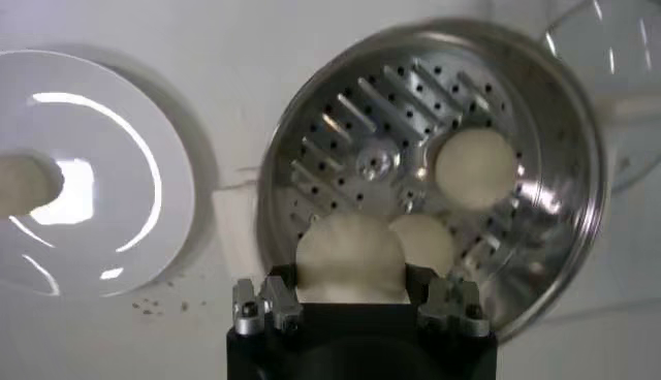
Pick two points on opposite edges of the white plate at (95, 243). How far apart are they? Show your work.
Real size: about 31.1 cm
Edges: (97, 65), (97, 295)
Size in pixels = 295 - 65 = 230 px
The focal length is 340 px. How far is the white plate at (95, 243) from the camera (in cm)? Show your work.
Distance from the camera = focal length * real size / size in pixels = 340 * 31.1 / 230 = 46.0 cm
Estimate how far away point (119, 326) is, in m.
0.509
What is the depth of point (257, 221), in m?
0.264
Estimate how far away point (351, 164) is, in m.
0.331
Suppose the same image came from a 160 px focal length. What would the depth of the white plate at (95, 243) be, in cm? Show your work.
Distance from the camera = focal length * real size / size in pixels = 160 * 31.1 / 230 = 21.6 cm
